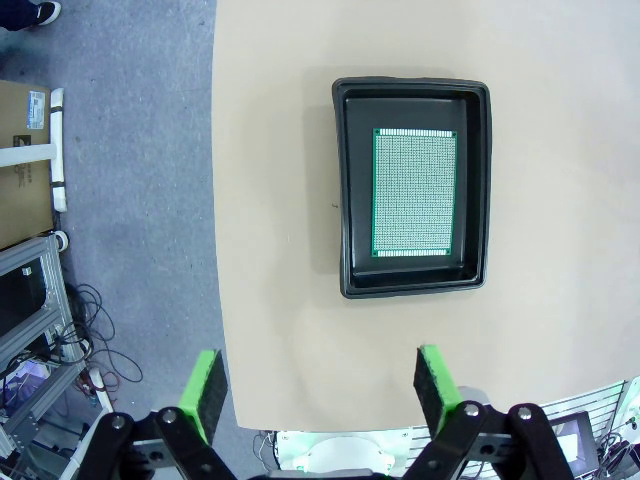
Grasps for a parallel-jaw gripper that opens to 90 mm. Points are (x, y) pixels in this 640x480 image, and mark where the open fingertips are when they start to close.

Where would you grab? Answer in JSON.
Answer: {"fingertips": [[313, 229], [374, 222]]}

